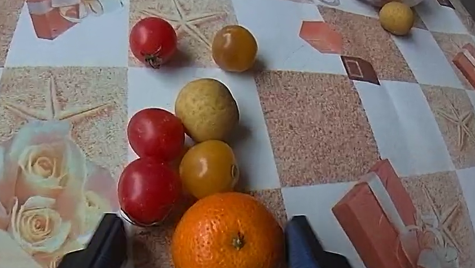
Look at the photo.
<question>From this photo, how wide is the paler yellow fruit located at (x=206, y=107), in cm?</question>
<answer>approximately 2.3 cm</answer>
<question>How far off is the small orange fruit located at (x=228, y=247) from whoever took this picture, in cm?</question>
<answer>approximately 10.1 cm</answer>
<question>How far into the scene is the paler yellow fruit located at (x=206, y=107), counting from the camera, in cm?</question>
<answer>approximately 13.5 cm</answer>
